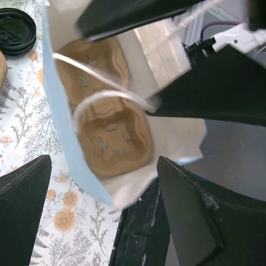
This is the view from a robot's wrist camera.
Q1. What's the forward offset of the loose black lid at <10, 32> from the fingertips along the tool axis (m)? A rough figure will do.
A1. 0.33 m

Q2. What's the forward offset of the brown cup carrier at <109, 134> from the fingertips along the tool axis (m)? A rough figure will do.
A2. 0.16 m

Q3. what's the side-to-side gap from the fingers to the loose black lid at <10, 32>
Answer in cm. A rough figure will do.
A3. left 18 cm

